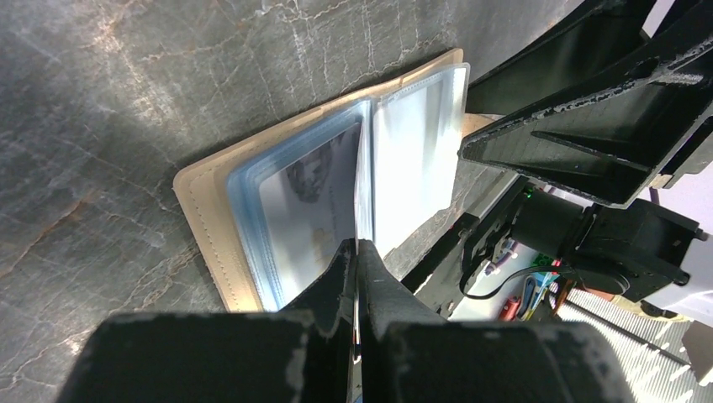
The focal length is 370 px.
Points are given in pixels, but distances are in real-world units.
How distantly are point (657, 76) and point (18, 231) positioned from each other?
0.20 meters

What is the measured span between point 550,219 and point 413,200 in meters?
0.22

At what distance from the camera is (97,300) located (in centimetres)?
10.4

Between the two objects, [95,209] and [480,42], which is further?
[480,42]

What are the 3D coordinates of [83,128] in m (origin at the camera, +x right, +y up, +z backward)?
(-0.066, 0.018, -0.085)

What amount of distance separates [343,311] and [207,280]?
7.4 centimetres

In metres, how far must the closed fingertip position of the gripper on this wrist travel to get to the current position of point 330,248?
0.03

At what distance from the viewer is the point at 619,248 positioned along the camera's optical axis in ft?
1.02

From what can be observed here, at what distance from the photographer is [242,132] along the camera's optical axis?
0.12 m

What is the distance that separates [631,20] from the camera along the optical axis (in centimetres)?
17.0

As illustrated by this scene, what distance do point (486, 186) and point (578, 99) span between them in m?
0.18

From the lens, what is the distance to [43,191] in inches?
3.31

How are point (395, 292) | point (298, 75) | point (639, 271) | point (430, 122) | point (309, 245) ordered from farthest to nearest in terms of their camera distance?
point (639, 271), point (430, 122), point (309, 245), point (298, 75), point (395, 292)

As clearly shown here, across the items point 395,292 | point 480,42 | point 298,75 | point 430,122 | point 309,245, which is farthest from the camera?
point 480,42

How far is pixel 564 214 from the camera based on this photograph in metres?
0.36

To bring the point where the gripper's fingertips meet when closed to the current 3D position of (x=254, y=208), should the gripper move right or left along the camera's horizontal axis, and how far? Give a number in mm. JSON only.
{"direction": "left", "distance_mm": 37}

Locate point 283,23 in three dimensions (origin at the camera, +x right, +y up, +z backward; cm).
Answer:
(-2.4, 5.6, -11.2)

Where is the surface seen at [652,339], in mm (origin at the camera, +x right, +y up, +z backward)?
(3277, -1542, -4072)

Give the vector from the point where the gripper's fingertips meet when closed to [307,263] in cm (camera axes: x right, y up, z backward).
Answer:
(-2.3, -0.9, -1.8)

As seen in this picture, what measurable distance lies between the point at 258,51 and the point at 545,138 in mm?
130

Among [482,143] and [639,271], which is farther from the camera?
[639,271]

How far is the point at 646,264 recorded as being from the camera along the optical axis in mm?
298

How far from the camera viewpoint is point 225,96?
10.8 centimetres

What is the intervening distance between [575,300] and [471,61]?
4.22 meters

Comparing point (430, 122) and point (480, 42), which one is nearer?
point (430, 122)

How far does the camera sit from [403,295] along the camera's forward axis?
0.09 meters

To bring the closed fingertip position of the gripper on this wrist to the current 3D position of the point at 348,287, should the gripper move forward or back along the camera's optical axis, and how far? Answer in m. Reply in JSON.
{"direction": "back", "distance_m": 0.055}
